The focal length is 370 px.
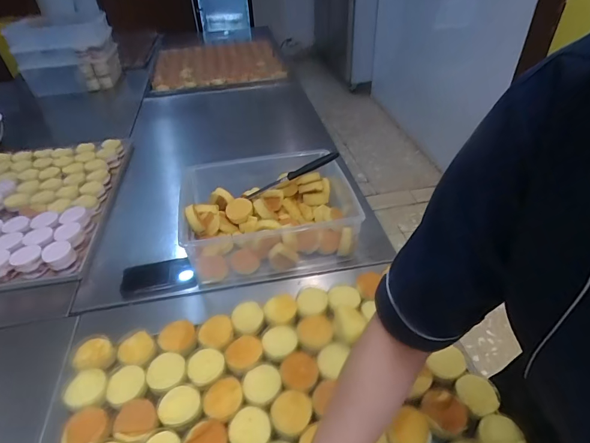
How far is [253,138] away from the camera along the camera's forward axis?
1.42m

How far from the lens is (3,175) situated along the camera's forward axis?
100.2 centimetres

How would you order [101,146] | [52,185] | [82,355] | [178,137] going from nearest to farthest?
[82,355] → [52,185] → [101,146] → [178,137]

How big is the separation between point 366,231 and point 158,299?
0.45 metres

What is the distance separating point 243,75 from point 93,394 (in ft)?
4.64

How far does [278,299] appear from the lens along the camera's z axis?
64.5cm

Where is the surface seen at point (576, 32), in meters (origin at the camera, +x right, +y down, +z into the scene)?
(1.188, -0.799, 1.565)

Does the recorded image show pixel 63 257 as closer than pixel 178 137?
Yes

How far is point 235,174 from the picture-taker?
93.7 centimetres

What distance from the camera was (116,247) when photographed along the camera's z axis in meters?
0.94

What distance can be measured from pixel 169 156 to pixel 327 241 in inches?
25.93

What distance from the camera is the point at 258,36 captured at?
2.34 m

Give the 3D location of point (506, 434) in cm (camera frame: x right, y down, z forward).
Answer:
(27.2, 27.2, 47.5)

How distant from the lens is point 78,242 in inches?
30.83

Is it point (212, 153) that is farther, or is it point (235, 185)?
point (212, 153)

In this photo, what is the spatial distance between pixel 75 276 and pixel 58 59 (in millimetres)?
1160

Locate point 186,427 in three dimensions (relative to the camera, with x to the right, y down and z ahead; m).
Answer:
(-0.149, 0.282, 0.509)

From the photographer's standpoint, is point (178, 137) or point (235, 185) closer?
point (235, 185)

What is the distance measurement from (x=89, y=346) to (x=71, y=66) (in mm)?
1365

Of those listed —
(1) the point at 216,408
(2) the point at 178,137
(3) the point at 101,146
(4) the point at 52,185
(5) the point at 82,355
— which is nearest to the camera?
(1) the point at 216,408

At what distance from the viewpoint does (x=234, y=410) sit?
0.51 m

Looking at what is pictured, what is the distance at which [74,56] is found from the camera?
1.48 metres

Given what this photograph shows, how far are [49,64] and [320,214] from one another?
138.1 centimetres
